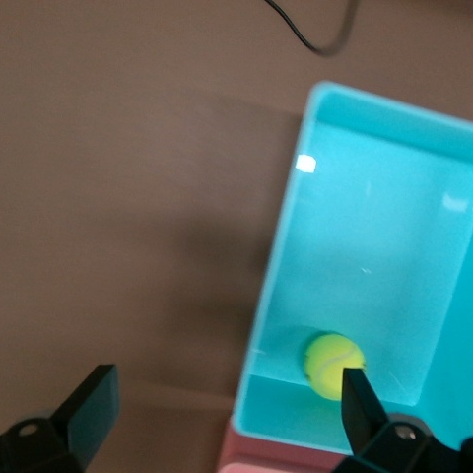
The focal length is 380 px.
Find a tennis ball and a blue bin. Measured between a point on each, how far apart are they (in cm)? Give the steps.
Tennis ball: pixel (331, 354), depth ~ 40.1 cm
Blue bin: pixel (419, 216), depth ~ 43.2 cm
Gap in the image plane ~ 18.1 cm
Depth gap = 43.2 - 40.1 = 3.1 cm
Total distance = sqrt(gap in the image plane**2 + depth gap**2) = sqrt(18.1**2 + 3.1**2) = 18.4 cm
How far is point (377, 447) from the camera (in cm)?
9.9
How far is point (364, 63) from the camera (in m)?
0.41
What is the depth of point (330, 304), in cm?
44.0
